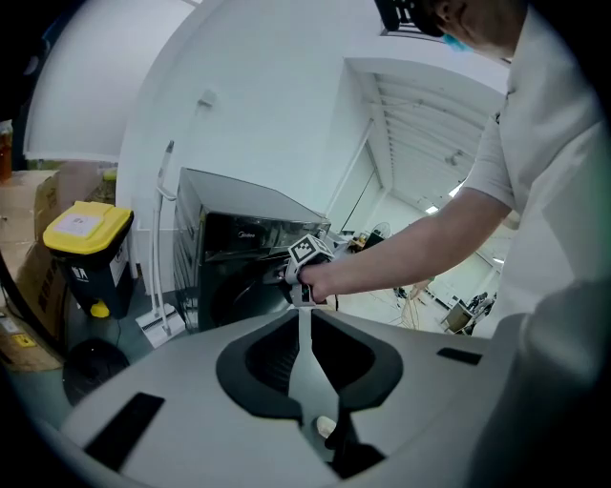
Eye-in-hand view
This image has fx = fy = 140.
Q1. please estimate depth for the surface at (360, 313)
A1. Around 1.97 meters.

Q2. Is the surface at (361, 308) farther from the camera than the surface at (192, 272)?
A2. Yes.

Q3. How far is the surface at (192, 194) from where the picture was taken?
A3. Around 0.32 meters.

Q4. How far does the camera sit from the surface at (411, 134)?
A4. Around 1.69 meters.

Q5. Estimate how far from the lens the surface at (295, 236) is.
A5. Around 0.51 meters.

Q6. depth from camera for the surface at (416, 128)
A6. Around 1.48 meters.

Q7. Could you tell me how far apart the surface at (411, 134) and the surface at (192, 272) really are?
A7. Around 3.08 meters.

